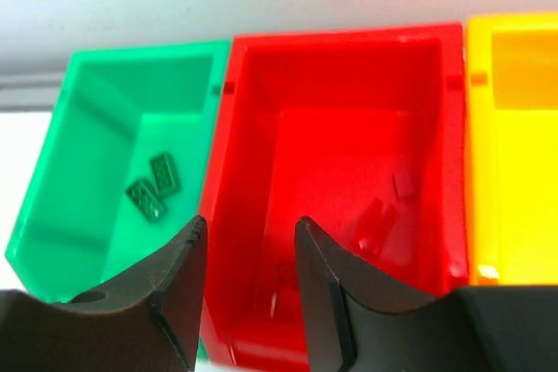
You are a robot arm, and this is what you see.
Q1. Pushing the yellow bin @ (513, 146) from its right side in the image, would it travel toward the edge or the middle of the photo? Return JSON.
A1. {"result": "the middle"}

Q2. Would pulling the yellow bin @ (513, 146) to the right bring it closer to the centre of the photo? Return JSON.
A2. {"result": "no"}

